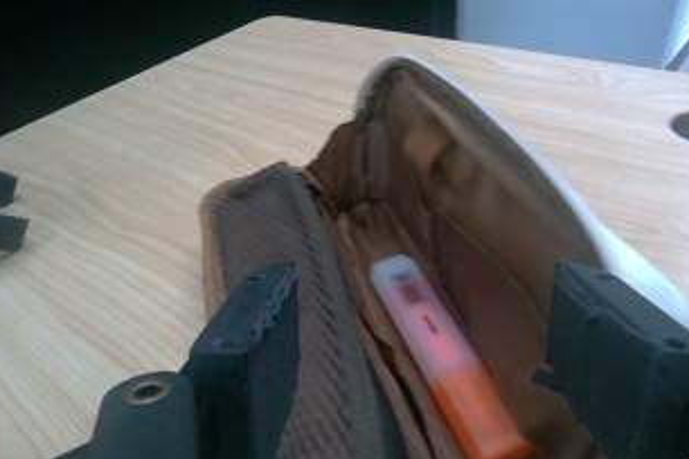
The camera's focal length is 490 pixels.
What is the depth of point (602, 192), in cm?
30.5
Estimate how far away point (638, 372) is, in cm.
7.3
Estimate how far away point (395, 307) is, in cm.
23.2
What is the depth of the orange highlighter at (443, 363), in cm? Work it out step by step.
Physical size ≈ 2.4 cm
Opposite edges: (423, 376), (471, 347)
Size in the image = √((471 − 423)² + (376 − 347)²) = 56 px
Distance from the camera = focal length × physical size ÷ size in the image = 490 × 2.4 ÷ 56 = 21.0 cm
